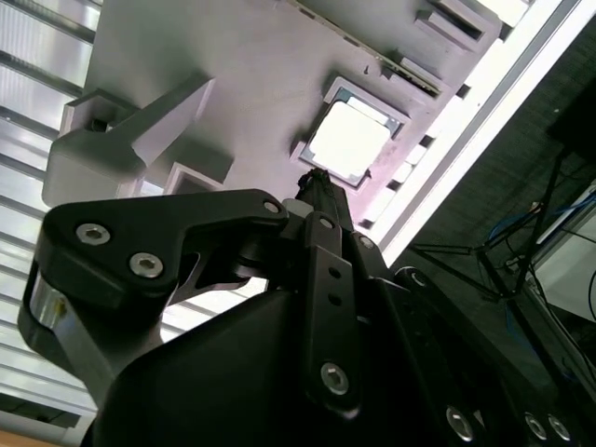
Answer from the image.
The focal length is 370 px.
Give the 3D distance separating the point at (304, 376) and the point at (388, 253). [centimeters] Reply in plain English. About 26.6 cm, straight-line.
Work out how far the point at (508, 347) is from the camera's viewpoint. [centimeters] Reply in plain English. I'd estimate 159.0 cm.
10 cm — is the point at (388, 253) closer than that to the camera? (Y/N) N
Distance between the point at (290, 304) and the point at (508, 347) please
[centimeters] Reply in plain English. My estimate is 184.5 cm.
